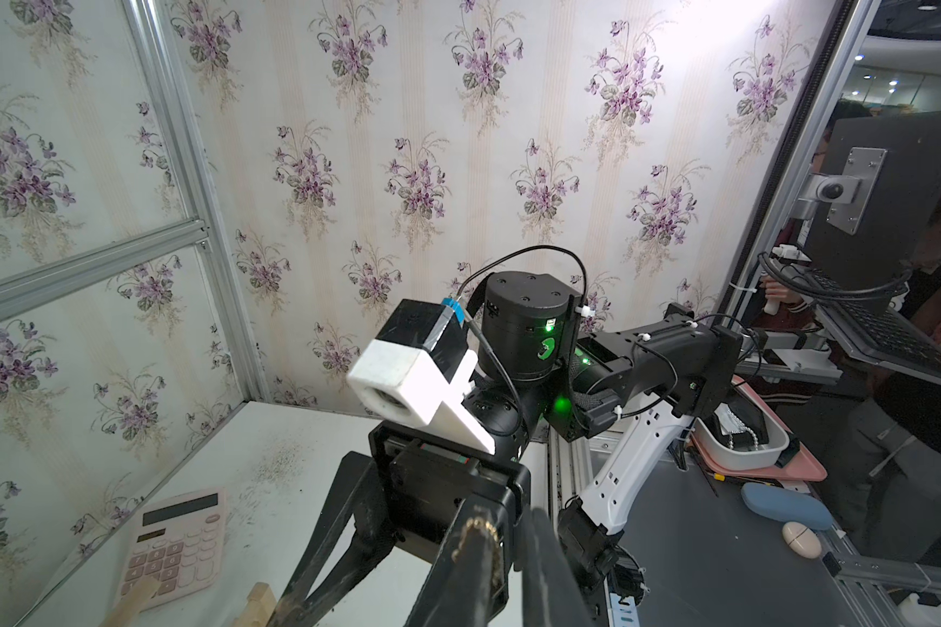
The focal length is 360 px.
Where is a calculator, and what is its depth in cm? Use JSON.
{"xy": [178, 528], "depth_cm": 57.8}
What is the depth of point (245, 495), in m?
0.662
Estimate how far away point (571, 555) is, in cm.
56.2
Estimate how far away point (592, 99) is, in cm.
59.2
